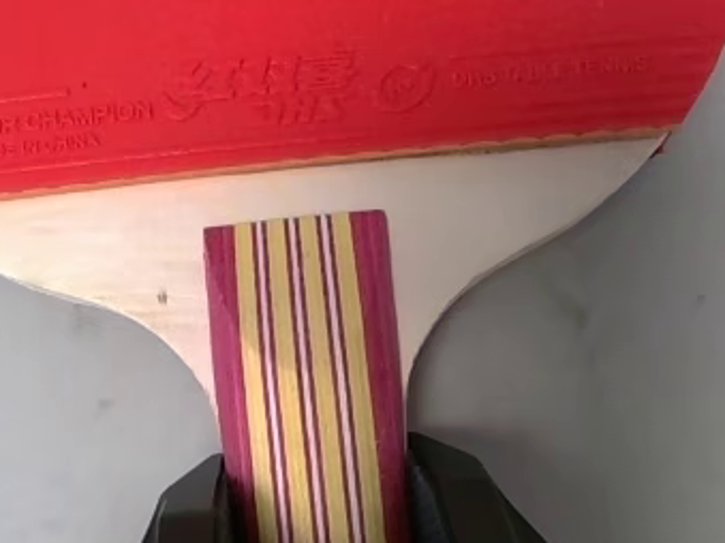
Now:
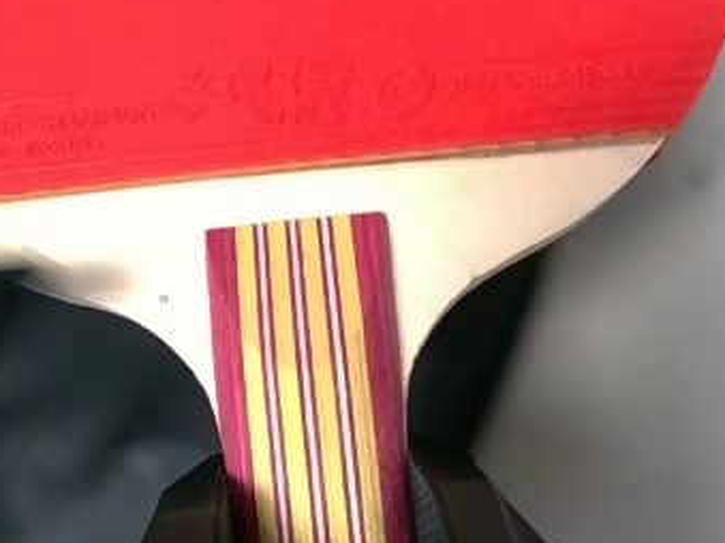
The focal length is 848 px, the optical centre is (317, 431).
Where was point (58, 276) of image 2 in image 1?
moved
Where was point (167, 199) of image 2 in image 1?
moved
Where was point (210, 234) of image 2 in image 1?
moved
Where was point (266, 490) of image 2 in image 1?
moved
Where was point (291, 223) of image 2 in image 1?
moved
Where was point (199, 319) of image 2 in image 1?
moved
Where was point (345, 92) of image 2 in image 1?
moved
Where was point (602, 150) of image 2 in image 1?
moved
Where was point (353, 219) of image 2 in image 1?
moved
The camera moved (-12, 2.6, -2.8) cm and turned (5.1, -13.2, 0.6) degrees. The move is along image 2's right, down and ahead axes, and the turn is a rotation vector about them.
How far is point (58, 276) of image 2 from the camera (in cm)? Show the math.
In image 1: it moved, so can't triangulate
Depth ≈ 12.1 cm
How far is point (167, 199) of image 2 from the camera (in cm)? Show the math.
In image 1: it moved, so can't triangulate
Depth ≈ 11.9 cm
